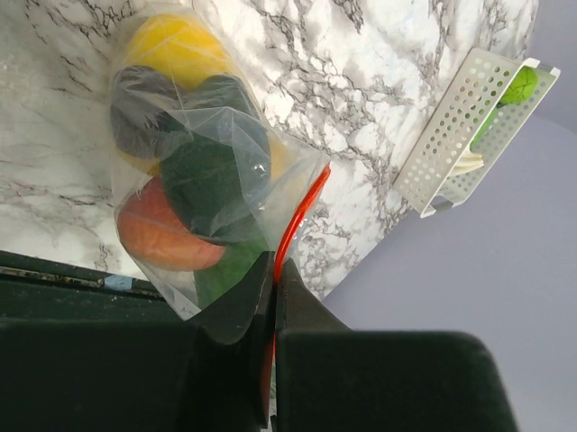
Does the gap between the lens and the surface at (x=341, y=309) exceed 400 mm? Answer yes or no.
Yes.
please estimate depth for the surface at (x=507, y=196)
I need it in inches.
31.6 in.
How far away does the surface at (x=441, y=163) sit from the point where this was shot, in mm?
603 mm.
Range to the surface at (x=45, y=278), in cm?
34.1 cm.
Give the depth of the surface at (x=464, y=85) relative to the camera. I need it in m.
0.556 m.
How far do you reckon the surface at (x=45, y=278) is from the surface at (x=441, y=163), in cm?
58.3 cm.
